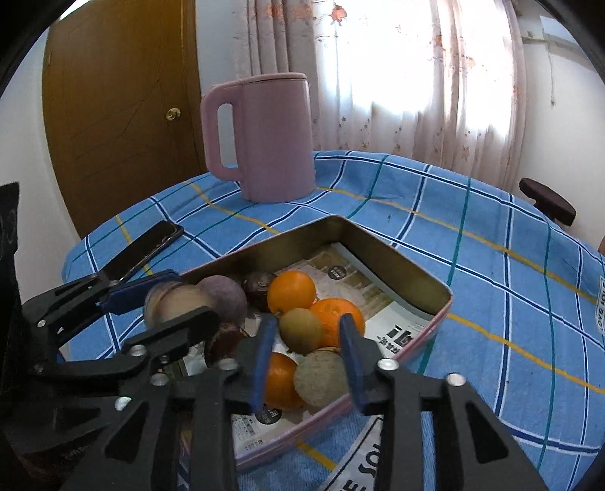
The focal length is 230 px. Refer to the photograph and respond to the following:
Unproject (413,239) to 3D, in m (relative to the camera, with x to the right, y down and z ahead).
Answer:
(0.139, -0.026, 0.273)

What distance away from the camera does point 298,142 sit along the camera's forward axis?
0.331 meters

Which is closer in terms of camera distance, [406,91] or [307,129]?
[307,129]

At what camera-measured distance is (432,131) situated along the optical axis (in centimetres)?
100.5

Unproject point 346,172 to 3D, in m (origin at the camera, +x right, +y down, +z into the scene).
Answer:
(0.077, -0.161, 0.399)

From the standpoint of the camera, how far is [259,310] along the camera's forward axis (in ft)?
0.636

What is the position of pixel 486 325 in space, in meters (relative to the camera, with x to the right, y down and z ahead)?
(0.170, 0.061, 0.163)

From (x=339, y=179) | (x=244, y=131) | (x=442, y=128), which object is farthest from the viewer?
(x=442, y=128)

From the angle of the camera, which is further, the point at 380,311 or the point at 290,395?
the point at 380,311

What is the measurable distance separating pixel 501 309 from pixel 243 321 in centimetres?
25.0

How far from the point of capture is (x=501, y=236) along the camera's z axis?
0.240 metres

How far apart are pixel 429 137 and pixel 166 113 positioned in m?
1.326

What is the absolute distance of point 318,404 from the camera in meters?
0.106

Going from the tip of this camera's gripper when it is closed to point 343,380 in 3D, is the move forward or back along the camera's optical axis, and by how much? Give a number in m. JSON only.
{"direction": "back", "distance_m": 0.024}

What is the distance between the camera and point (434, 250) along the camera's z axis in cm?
25.2

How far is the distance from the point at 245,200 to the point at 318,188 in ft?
0.430

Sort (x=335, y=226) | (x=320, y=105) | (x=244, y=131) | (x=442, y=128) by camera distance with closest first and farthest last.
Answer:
(x=335, y=226) < (x=244, y=131) < (x=320, y=105) < (x=442, y=128)

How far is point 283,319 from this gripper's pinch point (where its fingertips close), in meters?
0.020

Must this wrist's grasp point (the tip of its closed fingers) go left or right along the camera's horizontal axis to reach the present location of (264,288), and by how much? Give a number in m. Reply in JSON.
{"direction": "left", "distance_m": 0.034}

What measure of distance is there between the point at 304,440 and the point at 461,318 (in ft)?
0.549

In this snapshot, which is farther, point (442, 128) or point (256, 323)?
point (442, 128)

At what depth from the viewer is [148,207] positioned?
34.5 centimetres

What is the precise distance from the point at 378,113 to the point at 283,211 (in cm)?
98.2

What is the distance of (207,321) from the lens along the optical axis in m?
0.108

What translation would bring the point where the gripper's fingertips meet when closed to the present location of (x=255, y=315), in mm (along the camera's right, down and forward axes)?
(-44, 11, 65)

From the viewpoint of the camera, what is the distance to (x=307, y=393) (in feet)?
0.357

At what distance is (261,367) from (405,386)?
5.2cm
